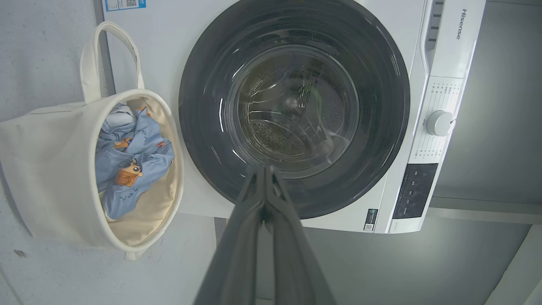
The washing machine at <313, 85> stays put; if you carried the handle there, would you move it right or left across the image? Return JSON.
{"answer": "right"}
Toward which side of the image, left or right, must the round white dial move to be horizontally centred? Return JSON.
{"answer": "left"}
In this photo, which way must the round white dial travel vertically to reach the handle: up or down? Return JSON.
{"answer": "up"}
Looking at the handle, would the washing machine at <313, 85> have to come closer to the camera or go farther from it to end up there? Return JSON.
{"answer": "closer"}
Is a finger opening of 4.2 cm too small for the round white dial? Return JSON.
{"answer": true}
